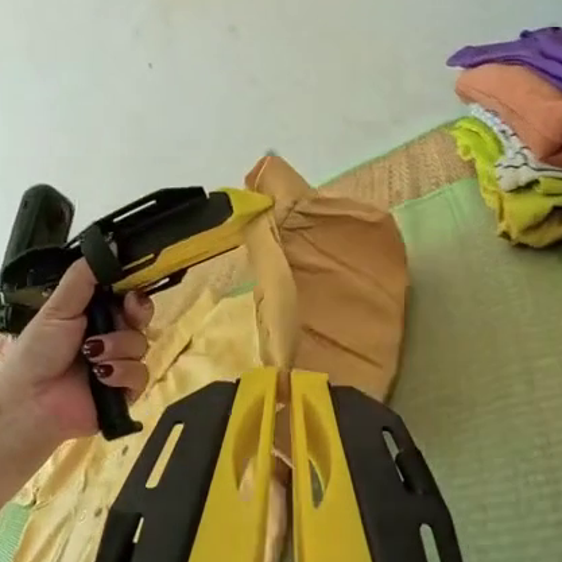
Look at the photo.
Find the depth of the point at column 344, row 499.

about 0.068 m

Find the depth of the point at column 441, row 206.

about 0.457 m

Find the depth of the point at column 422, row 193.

about 0.522 m

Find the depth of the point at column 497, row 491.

about 0.176 m

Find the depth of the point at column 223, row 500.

about 0.067 m

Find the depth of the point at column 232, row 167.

about 0.843 m

